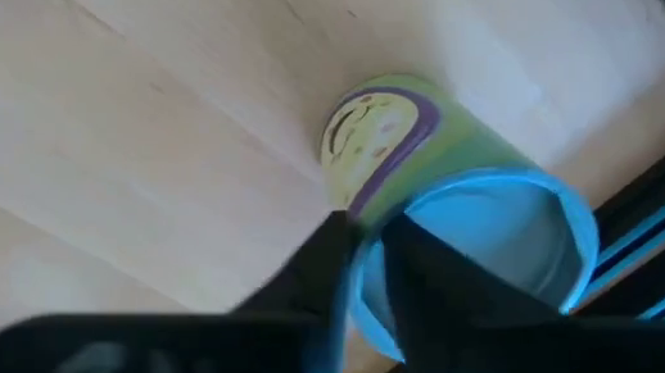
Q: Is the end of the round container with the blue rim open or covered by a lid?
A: The blue-rimmed end is open, with no lid on it.
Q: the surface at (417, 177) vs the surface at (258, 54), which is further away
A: surface at (258, 54)
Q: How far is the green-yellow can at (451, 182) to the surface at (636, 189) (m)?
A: 0.15
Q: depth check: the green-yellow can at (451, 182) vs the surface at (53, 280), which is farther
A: surface at (53, 280)
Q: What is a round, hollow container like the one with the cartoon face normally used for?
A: It is normally used for holding things, such as a drink or small items.
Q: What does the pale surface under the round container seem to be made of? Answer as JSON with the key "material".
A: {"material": "wood"}
